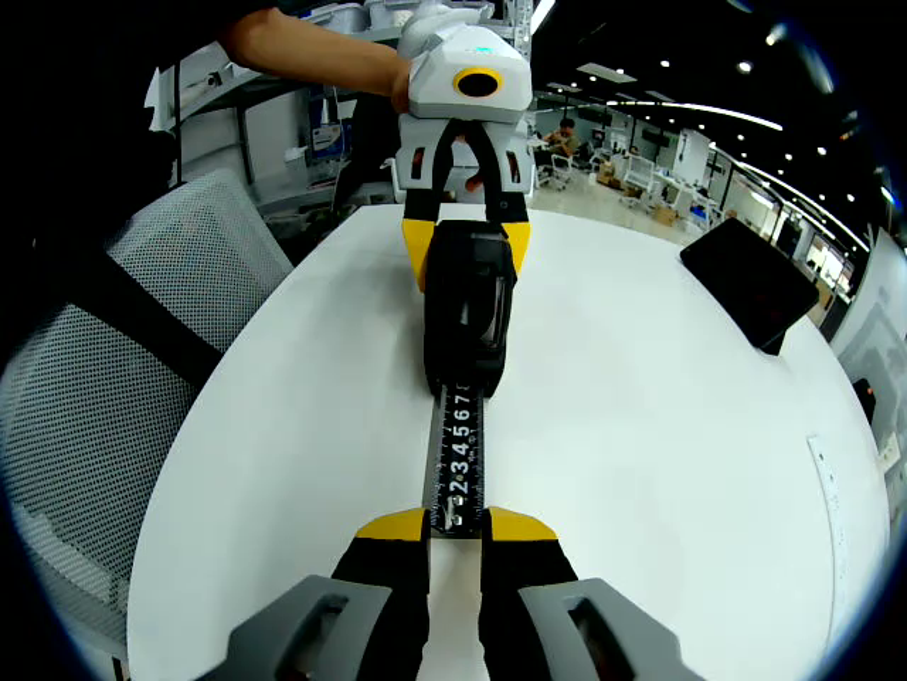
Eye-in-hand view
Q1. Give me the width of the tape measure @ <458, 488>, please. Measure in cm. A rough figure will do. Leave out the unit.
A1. 2

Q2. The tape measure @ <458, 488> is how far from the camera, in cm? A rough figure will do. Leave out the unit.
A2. 12

